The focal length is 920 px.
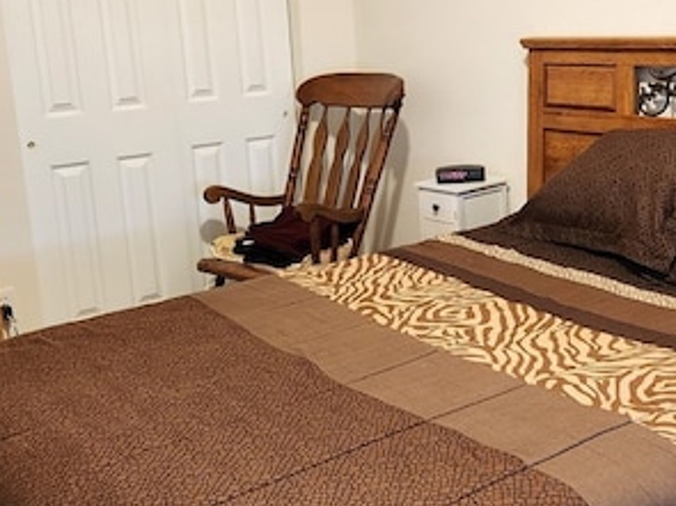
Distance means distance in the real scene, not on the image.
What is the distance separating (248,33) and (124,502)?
2.75 metres

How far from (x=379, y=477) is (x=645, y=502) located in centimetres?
37

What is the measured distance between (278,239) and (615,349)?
1.68m

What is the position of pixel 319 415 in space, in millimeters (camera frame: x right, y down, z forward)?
(-28, 270, 1569)

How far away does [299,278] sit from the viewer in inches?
94.8

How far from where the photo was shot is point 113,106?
3543 millimetres

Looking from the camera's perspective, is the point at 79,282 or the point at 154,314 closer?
the point at 154,314

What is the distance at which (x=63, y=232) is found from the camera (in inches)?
139

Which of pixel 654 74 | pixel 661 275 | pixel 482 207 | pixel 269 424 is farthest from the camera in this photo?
pixel 482 207

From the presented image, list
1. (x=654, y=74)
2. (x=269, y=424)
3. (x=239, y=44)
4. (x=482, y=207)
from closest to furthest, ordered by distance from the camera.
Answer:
(x=269, y=424) → (x=654, y=74) → (x=482, y=207) → (x=239, y=44)

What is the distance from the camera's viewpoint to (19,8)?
3289mm

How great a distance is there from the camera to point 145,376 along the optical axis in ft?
5.96

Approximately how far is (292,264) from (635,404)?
1863mm

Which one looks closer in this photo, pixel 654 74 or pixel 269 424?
pixel 269 424

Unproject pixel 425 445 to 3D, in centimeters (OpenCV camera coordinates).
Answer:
(14, 29, 142)

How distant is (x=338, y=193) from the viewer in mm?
3589

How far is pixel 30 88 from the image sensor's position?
11.0 ft

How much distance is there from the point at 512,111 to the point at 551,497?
2.20m

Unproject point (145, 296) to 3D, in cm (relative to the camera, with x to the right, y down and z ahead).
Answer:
(-76, 17, 378)

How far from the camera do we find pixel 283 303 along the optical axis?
220cm

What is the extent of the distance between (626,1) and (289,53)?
161 centimetres

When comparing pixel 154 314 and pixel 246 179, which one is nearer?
pixel 154 314

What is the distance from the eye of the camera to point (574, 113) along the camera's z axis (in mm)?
2910
